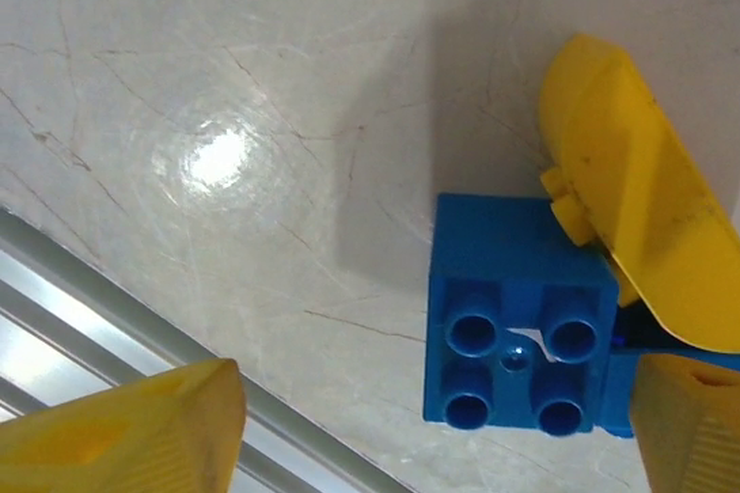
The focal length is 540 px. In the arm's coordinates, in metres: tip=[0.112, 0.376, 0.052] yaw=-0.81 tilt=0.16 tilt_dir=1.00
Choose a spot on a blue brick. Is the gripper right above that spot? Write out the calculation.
Blue brick: at (516, 327)
Going straight down, the gripper lands at: (437, 374)
Error right in the picture: about 0.013 m
Error up in the picture: about 0.011 m
Picture right, in the arm's axes = (cos(yaw), sin(yaw)) = (cos(-0.81), sin(-0.81)) = (0.689, -0.724)
Picture up, in the arm's axes = (-sin(yaw), cos(yaw)) = (0.724, 0.689)
Move = error right * picture right + error up * picture up = 0.013 * (0.689, -0.724) + 0.011 * (0.724, 0.689) = (0.017, -0.002) m
Target = tip + move = (0.112, 0.376) + (0.017, -0.002) = (0.129, 0.374) m
Length of the move = sqrt(0.017^2 + (-0.002)^2) = 0.017 m
Lined up (within 0.02 m)? 0.017 < 0.02, so yes
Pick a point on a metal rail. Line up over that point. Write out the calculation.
Metal rail: at (136, 333)
Going straight down, the gripper lands at: (437, 374)
Error right in the picture: about -0.082 m
Error up in the picture: about -0.018 m, after correcting for the viewing angle (in raw pixels, the point is above the landing spot)
Picture right, in the arm's axes = (cos(yaw), sin(yaw)) = (cos(-0.81), sin(-0.81)) = (0.689, -0.724)
Picture up, in the arm's axes = (-sin(yaw), cos(yaw)) = (0.724, 0.689)
Move = error right * picture right + error up * picture up = -0.082 * (0.689, -0.724) + (-0.018) * (0.724, 0.689) = (-0.070, 0.047) m
Target = tip + move = (0.112, 0.376) + (-0.070, 0.047) = (0.042, 0.423) m
Length of the move = sqrt((-0.070)^2 + 0.047^2) = 0.084 m
Lined up already (within 0.02 m)? 0.084 >= 0.02, so no
